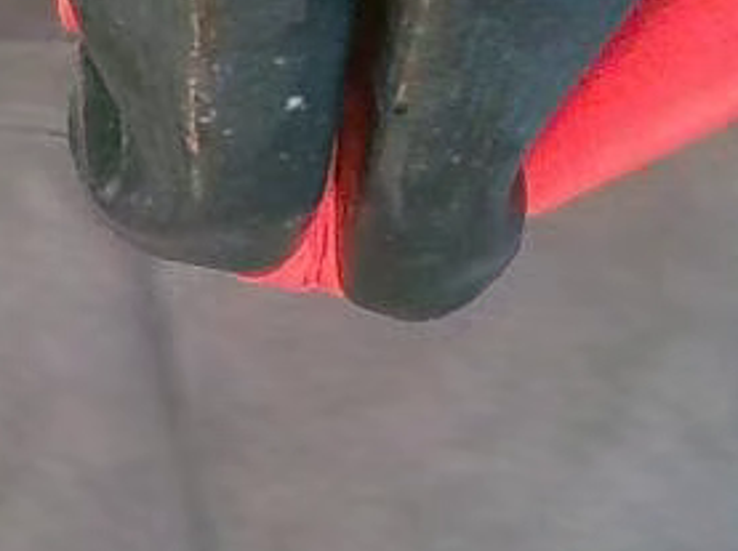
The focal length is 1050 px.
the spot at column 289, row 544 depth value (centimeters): 41.6
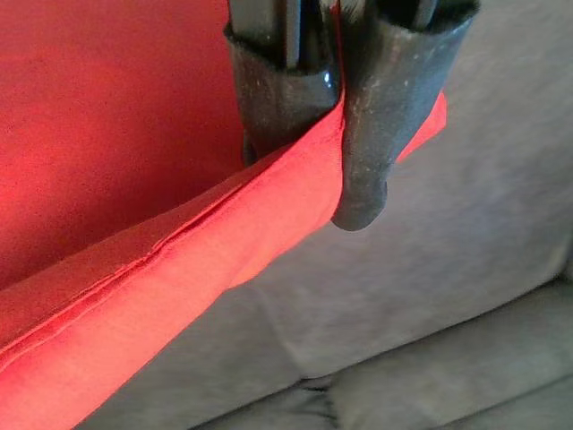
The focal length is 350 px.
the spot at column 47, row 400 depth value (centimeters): 6.4
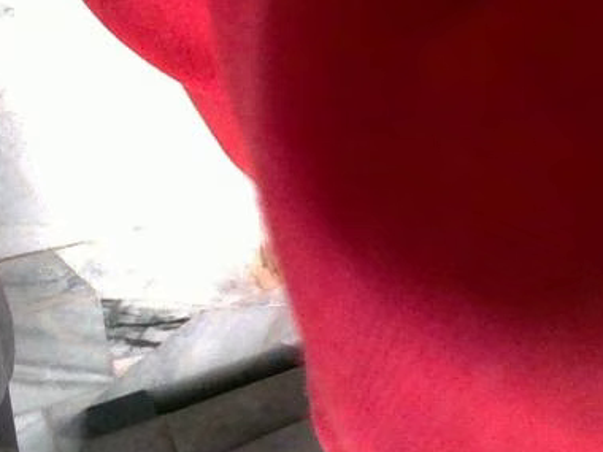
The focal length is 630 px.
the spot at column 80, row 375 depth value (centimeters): 131.9
